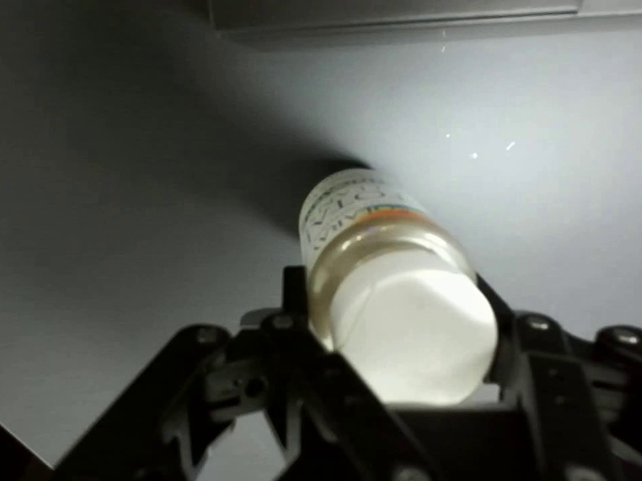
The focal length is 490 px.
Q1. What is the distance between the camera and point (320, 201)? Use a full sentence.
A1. The estimated depth of point (320, 201) from the camera is 19.4 cm.

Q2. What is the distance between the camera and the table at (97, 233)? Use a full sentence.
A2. The estimated depth of the table at (97, 233) from the camera is 24.3 cm.

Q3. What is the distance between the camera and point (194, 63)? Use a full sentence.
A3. The estimated depth of point (194, 63) from the camera is 21.7 cm.

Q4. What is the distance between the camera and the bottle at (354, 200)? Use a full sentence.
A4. The estimated depth of the bottle at (354, 200) from the camera is 17.1 cm.

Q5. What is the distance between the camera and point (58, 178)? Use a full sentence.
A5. The estimated depth of point (58, 178) from the camera is 23.2 cm.

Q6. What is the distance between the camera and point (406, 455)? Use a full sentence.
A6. The estimated depth of point (406, 455) from the camera is 7.4 cm.

